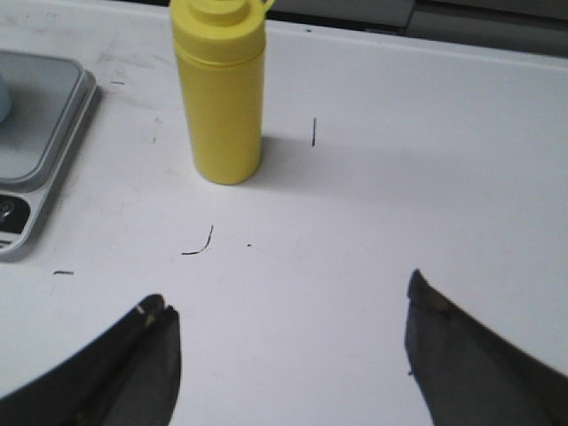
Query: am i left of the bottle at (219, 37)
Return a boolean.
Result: False
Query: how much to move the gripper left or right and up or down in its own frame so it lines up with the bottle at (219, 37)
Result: Move 4.2cm left and 7.1cm up.
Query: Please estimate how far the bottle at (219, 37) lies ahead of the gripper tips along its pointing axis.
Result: Looks like 18.6cm.
